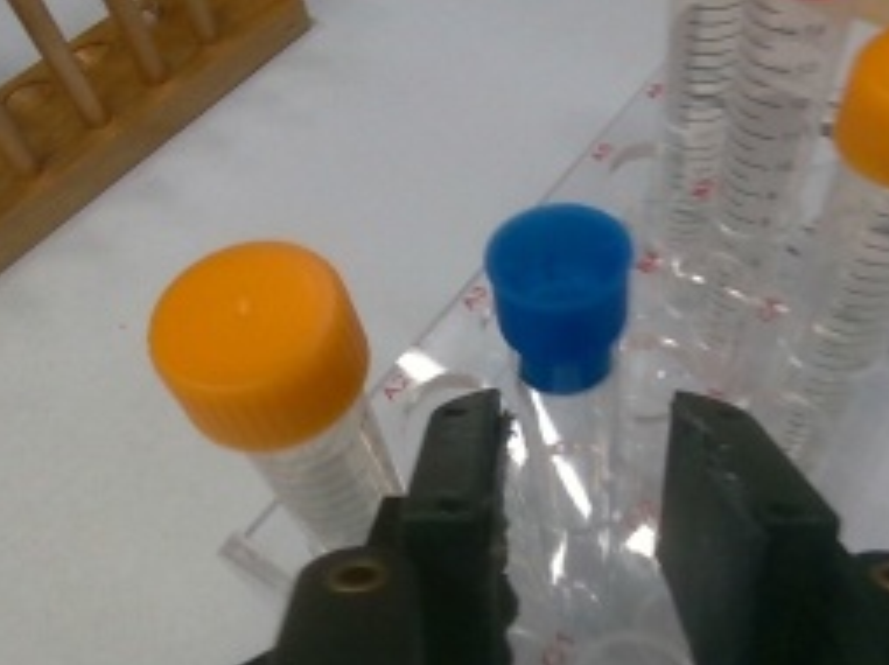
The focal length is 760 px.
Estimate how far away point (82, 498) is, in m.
0.207
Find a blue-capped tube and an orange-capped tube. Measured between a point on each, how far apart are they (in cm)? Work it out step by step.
Blue-capped tube: pixel (565, 302), depth ≈ 6.9 cm
Orange-capped tube: pixel (260, 348), depth ≈ 7.5 cm
Difference across the image ≈ 3.0 cm
Depth difference = 7.5 - 6.9 = 0.6 cm
Distance = √(difference across the image² + depth difference²) = √(3.0² + 0.6²) = 3.1 cm
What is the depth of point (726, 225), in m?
0.154
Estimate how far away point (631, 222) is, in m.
0.157
